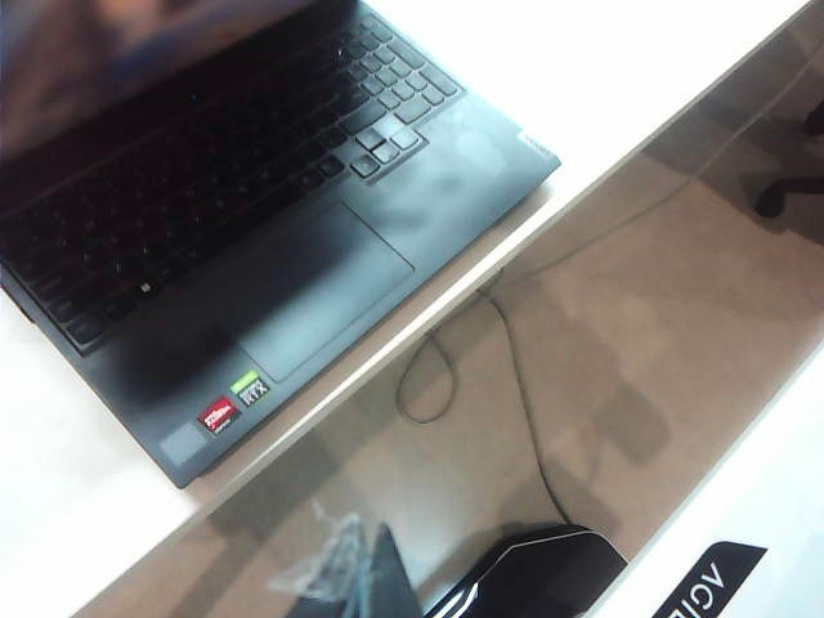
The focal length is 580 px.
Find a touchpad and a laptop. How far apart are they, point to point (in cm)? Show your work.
Touchpad: pixel (310, 283), depth ≈ 38.4 cm
Laptop: pixel (236, 177), depth ≈ 41.2 cm
Gap across the image ≈ 9.6 cm
Depth gap = 41.2 − 38.4 = 2.8 cm
Straight-line distance = √(gap across the image² + depth gap²) = √(9.6² + 2.8²) = 10.0 cm
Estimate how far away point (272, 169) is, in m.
0.420
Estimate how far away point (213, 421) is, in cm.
33.7
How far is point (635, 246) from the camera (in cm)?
142.8
